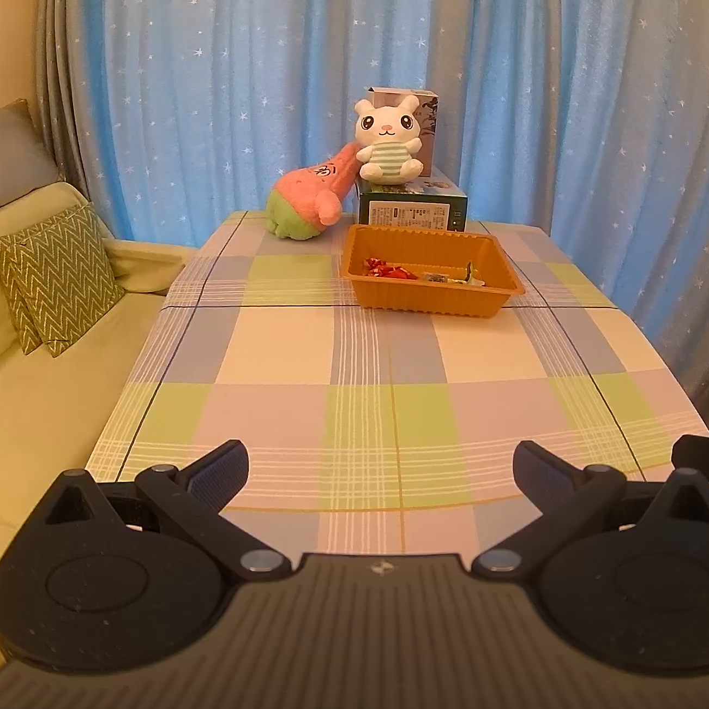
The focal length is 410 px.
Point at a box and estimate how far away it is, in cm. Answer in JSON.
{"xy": [430, 203], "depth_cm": 71.5}
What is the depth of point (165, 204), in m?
1.217
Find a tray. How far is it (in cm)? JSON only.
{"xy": [418, 250], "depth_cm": 72.7}
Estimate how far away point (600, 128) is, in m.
0.833
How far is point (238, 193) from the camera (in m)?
1.120
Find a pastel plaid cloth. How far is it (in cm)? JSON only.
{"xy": [381, 427], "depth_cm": 44.3}
